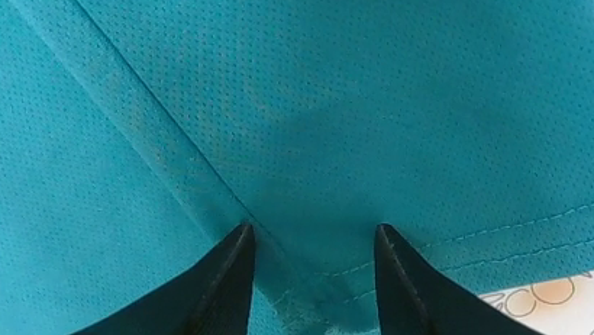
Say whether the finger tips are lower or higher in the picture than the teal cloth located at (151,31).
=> lower
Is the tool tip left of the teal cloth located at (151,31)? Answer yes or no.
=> no
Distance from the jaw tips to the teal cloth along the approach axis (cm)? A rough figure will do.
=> 3 centimeters
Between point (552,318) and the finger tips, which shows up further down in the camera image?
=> point (552,318)
